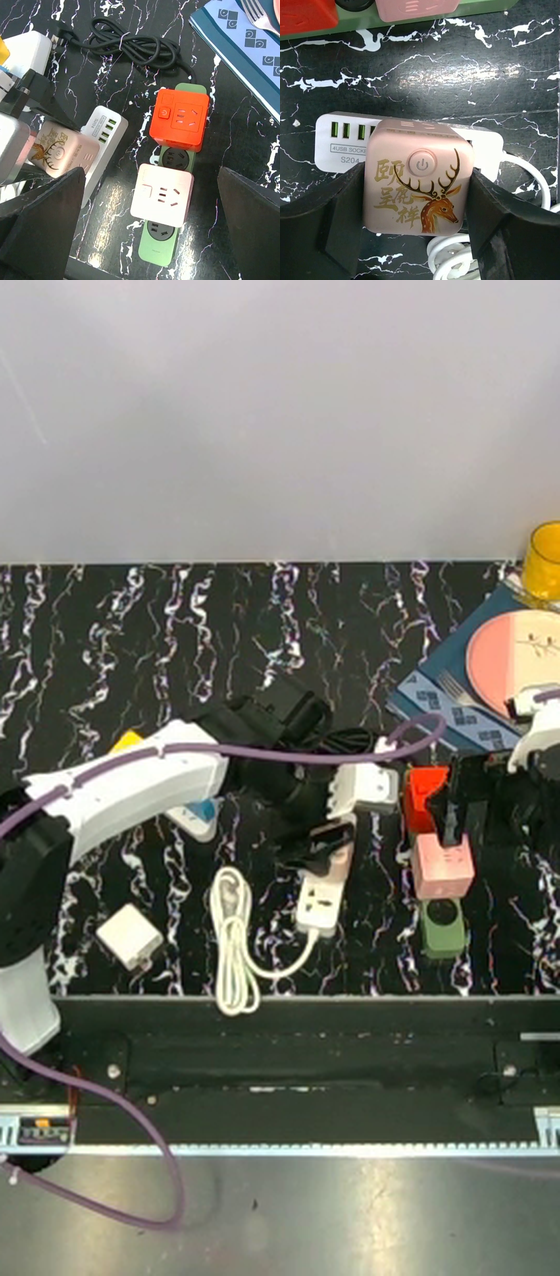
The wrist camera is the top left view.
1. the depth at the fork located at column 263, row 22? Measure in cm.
Depth: 33.6 cm.
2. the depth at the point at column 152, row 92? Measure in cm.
Depth: 36.8 cm.
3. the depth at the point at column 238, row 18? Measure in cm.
Depth: 34.9 cm.
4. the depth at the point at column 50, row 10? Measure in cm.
Depth: 46.1 cm.
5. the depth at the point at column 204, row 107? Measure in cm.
Depth: 25.0 cm.
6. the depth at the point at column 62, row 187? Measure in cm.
Depth: 11.4 cm.
